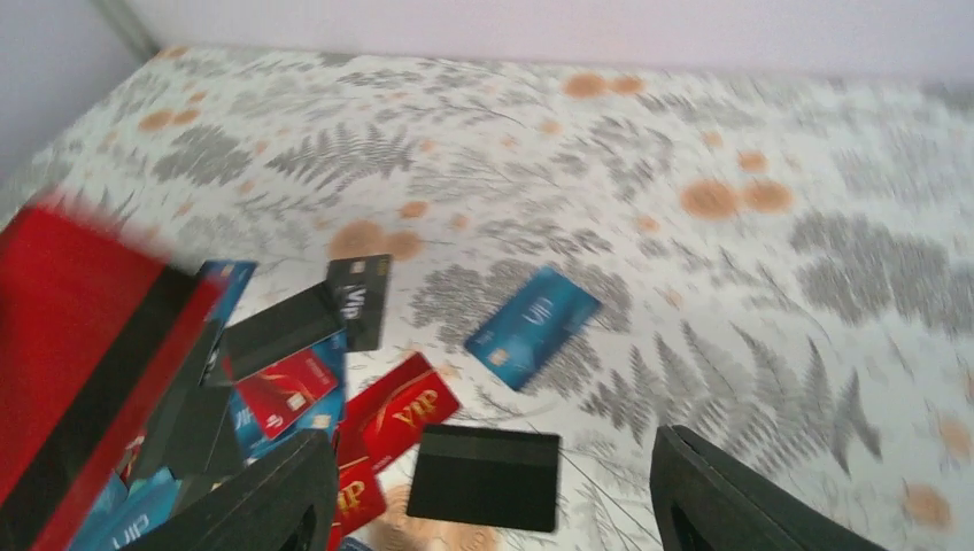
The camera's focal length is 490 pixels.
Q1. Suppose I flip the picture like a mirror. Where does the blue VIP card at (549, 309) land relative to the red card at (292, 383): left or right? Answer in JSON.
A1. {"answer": "left"}

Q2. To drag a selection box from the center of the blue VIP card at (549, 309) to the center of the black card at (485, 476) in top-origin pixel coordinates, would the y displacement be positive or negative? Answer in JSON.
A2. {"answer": "positive"}

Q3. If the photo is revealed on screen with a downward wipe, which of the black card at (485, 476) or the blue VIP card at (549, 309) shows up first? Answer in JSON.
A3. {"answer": "the blue VIP card"}

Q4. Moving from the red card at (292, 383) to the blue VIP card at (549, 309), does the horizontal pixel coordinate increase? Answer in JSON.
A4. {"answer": "yes"}

